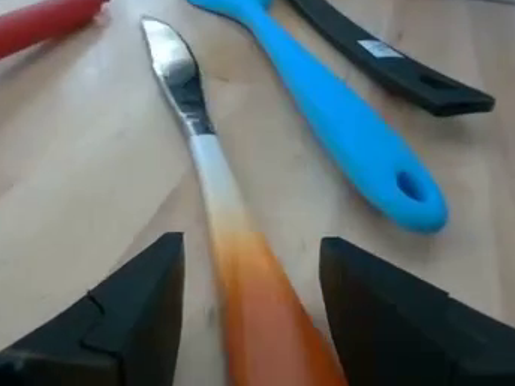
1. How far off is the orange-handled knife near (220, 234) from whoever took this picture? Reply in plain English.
From the viewpoint of this photo, the orange-handled knife near (220, 234) is 5 inches away.
